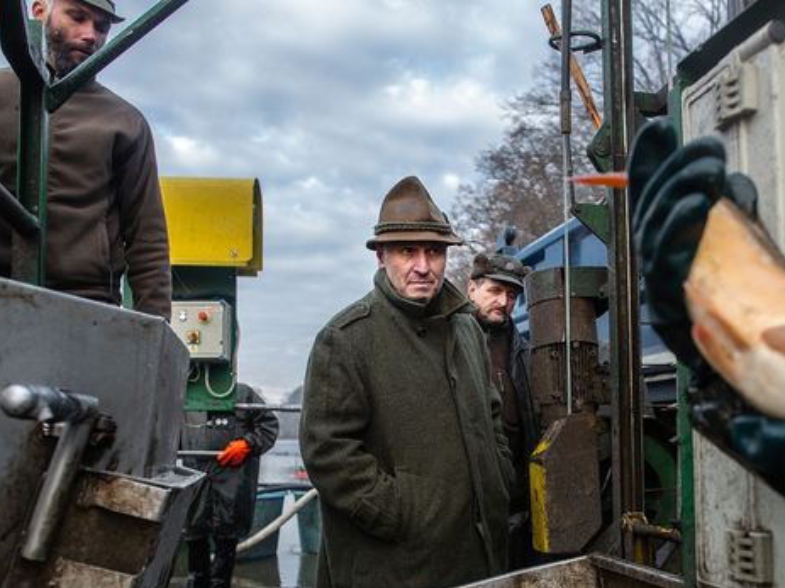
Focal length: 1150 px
Along the camera's viewing axis, the surface at (734, 307) is 4 ft out.
The camera sees the surface at (351, 380) at a depth of 8 ft.
The nearer to the camera, of the surface at (565, 385) and the yellow plastic part at (214, 222), is the surface at (565, 385).
The surface at (682, 175) has a depth from the camera of 4 ft.
The 3D distance between the yellow plastic part at (214, 222) and the surface at (734, 307) comes to 12 ft.
In the real scene, the surface at (682, 175) and the surface at (565, 385) are separated by 8 ft, point to point.
